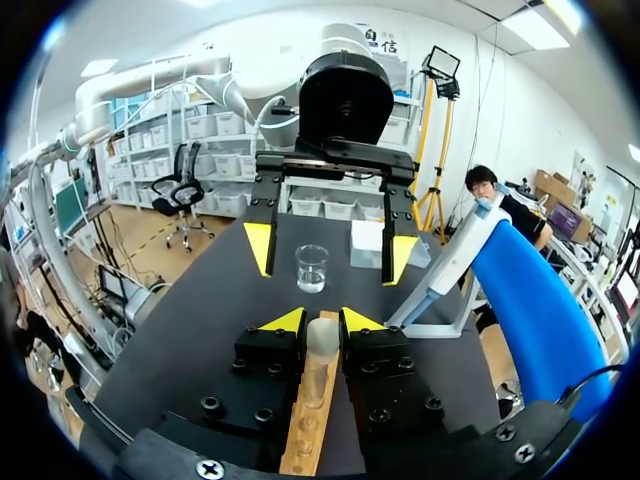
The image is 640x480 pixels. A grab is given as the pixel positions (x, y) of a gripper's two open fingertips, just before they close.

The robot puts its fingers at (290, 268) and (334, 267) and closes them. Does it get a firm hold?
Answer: Yes

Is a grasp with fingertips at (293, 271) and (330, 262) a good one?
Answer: Yes

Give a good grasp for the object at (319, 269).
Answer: [[291, 264], [332, 266]]

